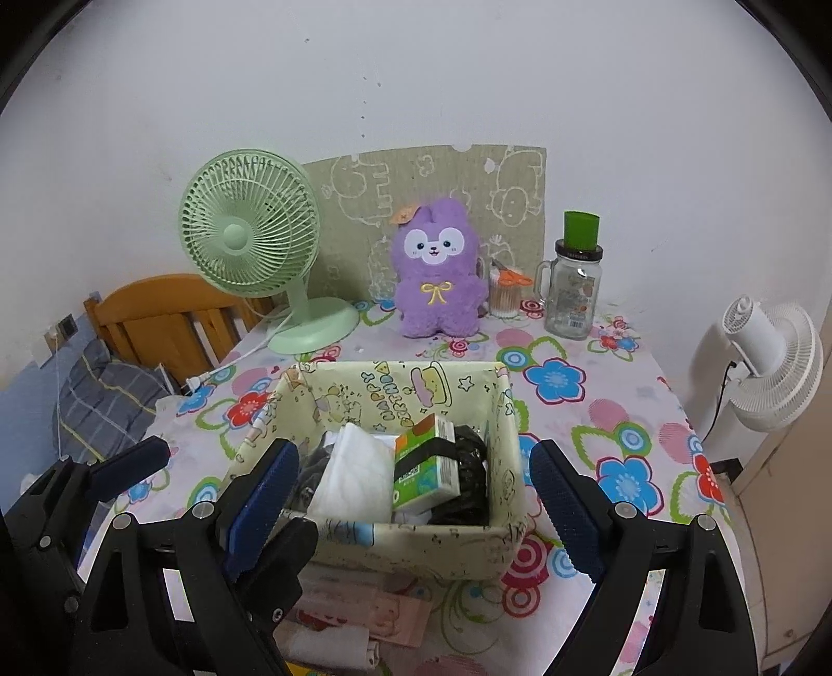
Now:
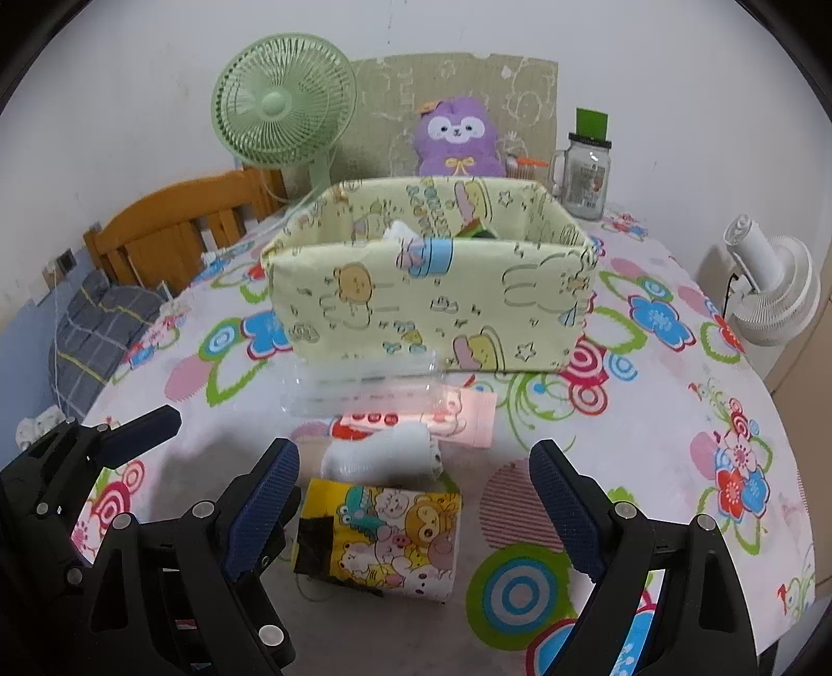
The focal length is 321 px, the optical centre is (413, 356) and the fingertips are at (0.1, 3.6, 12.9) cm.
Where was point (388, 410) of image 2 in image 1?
[339, 613]
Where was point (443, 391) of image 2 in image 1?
[385, 600]
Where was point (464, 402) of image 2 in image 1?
[401, 609]
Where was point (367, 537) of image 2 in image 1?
out of view
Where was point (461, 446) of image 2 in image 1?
[395, 645]
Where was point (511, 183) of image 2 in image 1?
[472, 367]
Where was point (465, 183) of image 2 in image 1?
[422, 369]
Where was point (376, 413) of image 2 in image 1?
[330, 615]
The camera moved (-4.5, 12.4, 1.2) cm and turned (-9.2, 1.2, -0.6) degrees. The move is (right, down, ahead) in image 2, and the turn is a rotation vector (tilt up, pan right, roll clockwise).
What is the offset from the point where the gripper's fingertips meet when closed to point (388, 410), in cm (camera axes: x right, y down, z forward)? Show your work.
Same point in image 1: (339, 613)
Lens distortion: too large to triangulate
Estimated depth: about 19.1 cm
Right of the camera = (x - centre x) * depth / focal length = (388 - 413) * 19.1 / 321 = -1.5 cm
Down from the camera = (y - centre y) * depth / focal length = (410 - 356) * 19.1 / 321 = 3.2 cm
Offset = (right, down, depth) - fingertips = (-1.5, 3.2, 19.1) - (0.1, 3.6, 12.9) = (-1.6, -0.4, 6.2) cm
Between the fingers? no
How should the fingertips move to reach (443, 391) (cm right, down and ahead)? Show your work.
Same point in image 1: (385, 600)
Lens distortion: too large to triangulate
Estimated depth: about 19.7 cm
Right of the camera = (x - centre x) * depth / focal length = (443 - 413) * 19.7 / 321 = 1.8 cm
Down from the camera = (y - centre y) * depth / focal length = (391 - 356) * 19.7 / 321 = 2.1 cm
Offset = (right, down, depth) - fingertips = (1.8, 2.1, 19.7) - (0.1, 3.6, 12.9) = (1.7, -1.5, 6.8) cm
Between the fingers? no
